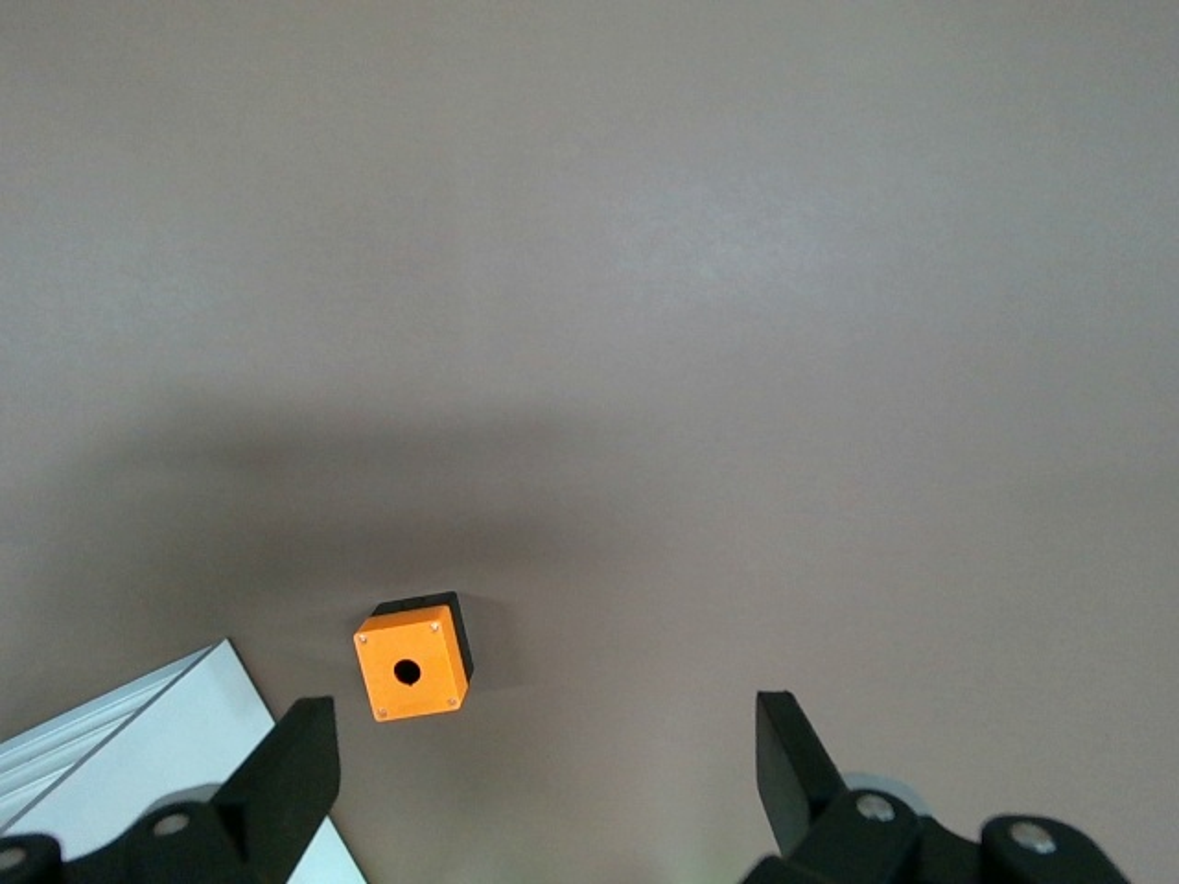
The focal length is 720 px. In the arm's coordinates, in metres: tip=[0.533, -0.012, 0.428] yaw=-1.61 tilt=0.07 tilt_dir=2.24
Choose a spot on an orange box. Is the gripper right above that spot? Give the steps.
Orange box: at (411, 643)
Spot straight below the gripper: (601, 433)
Gap right in the picture ≈ -0.150 m
Gap up in the picture ≈ -0.157 m
Picture right, in the arm's axes = (cos(yaw), sin(yaw)) = (cos(-1.61), sin(-1.61)) = (-0.039, -0.999)
Picture up, in the arm's axes = (-sin(yaw), cos(yaw)) = (0.999, -0.039)
Move = gap right × picture right + gap up × picture up = -0.150 × (-0.039, -0.999) + (-0.157) × (0.999, -0.039) = (-0.151, 0.156) m
Target = tip + move = (0.533, -0.012) + (-0.151, 0.156) = (0.382, 0.144) m
Distance to move = √((-0.151)² + 0.156²) = 0.217 m
Lined up (within 0.02 m)? 0.217 ≥ 0.02, so no
